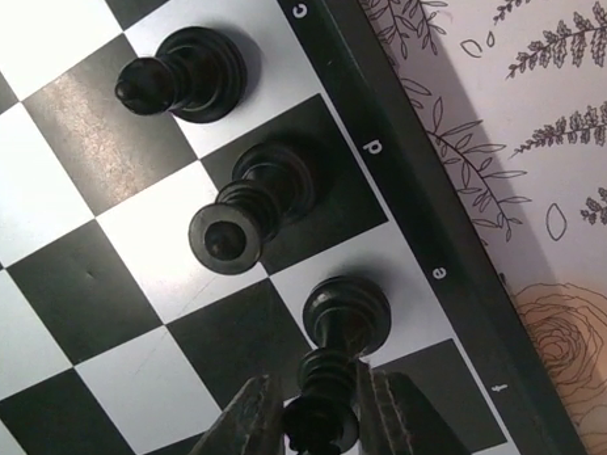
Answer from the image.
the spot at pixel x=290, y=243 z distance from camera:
130 millimeters
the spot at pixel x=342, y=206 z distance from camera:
125 millimeters
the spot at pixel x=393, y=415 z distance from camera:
77 millimeters
